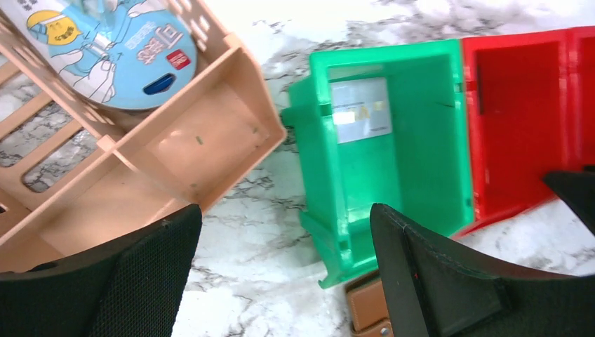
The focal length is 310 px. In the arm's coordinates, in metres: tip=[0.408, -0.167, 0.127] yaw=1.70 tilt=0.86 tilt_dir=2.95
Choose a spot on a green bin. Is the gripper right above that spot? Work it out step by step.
Green bin: pixel (375, 115)
Where the gripper would land: (243, 185)
Offset right in the picture ~ 0.124 m
Offset up in the picture ~ 0.063 m
Picture right, in the arm's axes = (cos(yaw), sin(yaw)) = (cos(1.70), sin(1.70)) = (-0.129, 0.992)
Picture up, in the arm's axes = (-sin(yaw), cos(yaw)) = (-0.992, -0.129)
Move = offset right * picture right + offset up * picture up = 0.124 * (-0.129, 0.992) + 0.063 * (-0.992, -0.129) = (-0.078, 0.115) m
New position = tip + move = (0.408, -0.167) + (-0.078, 0.115) = (0.330, -0.052) m
Distance to move = sqrt((-0.078)**2 + 0.115**2) = 0.139 m
Lined up (within 0.02 m)? 0.139 >= 0.02, so no
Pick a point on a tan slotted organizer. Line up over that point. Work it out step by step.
Tan slotted organizer: pixel (139, 189)
Where the gripper would land: (243, 185)
Offset right in the picture ~ -0.075 m
Offset up in the picture ~ 0.003 m
Picture right, in the arm's axes = (cos(yaw), sin(yaw)) = (cos(1.70), sin(1.70)) = (-0.129, 0.992)
Picture up, in the arm's axes = (-sin(yaw), cos(yaw)) = (-0.992, -0.129)
Move = offset right * picture right + offset up * picture up = -0.075 * (-0.129, 0.992) + 0.003 * (-0.992, -0.129) = (0.007, -0.075) m
New position = tip + move = (0.408, -0.167) + (0.007, -0.075) = (0.415, -0.242) m
Distance to move = sqrt(0.007**2 + (-0.075)**2) = 0.075 m
Lined up to begin with (within 0.02 m)? 0.075 >= 0.02, so no
